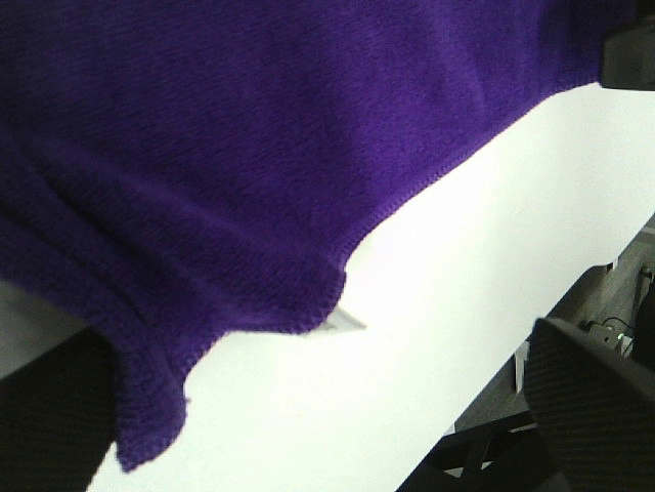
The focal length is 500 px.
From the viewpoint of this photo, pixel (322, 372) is 15 centimetres away.
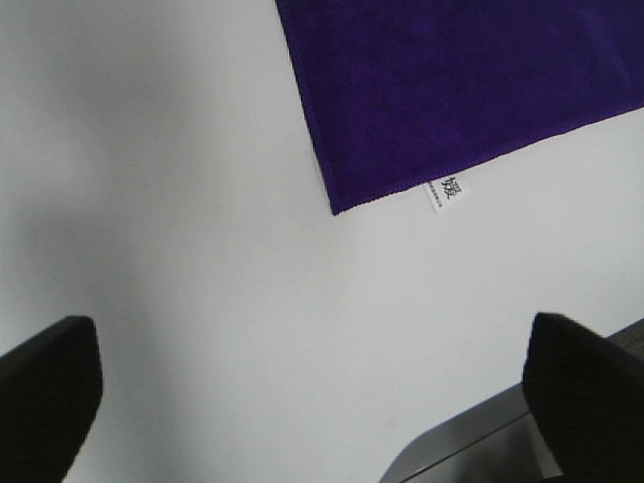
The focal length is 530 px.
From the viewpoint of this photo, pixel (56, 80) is 22 centimetres away.
